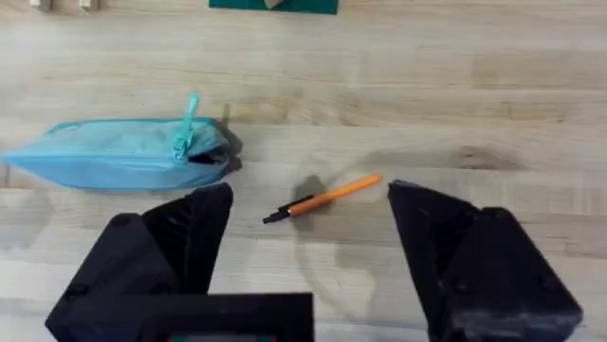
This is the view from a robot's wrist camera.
Operator: Give an estimate of the distance between the point at [342, 229] and the point at [348, 313]. Give it in mm. No need to be exact.
Robot: 95
Operator: distance from camera to the orange pen seen at [322, 200] (mm)? No need to be exact.
Robot: 398
Operator: What's the distance from my viewpoint to the table seen at [493, 114] (mm)? No need to be exact.
Robot: 391
